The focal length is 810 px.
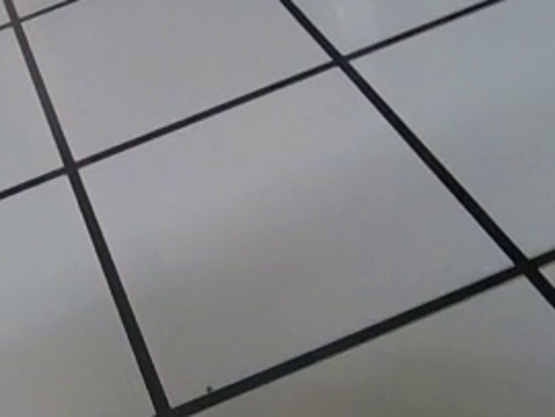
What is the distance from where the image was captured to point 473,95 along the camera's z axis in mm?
270

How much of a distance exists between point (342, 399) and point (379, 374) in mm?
11

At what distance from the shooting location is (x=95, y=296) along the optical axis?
0.231 meters

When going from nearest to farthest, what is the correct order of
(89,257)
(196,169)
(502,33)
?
1. (89,257)
2. (196,169)
3. (502,33)

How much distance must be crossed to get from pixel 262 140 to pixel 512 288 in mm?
89

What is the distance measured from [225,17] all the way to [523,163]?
0.416ft

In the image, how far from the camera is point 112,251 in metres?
0.242

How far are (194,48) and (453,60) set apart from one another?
9.2 centimetres

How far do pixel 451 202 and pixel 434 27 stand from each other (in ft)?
0.270

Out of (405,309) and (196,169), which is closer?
(405,309)

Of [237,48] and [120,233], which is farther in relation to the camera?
[237,48]

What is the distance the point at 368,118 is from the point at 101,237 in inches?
3.67

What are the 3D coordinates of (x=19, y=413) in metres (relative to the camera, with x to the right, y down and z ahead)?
(-0.067, 0.054, 0.208)

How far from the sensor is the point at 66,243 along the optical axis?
24.6 centimetres

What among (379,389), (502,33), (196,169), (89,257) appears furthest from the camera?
(502,33)

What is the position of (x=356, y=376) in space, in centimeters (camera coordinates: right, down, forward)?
(1.8, 4.1, 20.8)

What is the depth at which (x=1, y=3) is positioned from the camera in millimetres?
344

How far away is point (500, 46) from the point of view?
28.4 cm

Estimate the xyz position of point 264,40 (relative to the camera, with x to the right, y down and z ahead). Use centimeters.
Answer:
(-0.5, -6.2, 30.1)

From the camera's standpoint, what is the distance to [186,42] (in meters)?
0.307

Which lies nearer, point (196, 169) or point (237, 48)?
point (196, 169)

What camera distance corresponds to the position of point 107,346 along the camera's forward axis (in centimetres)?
21.9

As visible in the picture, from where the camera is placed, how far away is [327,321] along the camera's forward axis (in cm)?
21.9
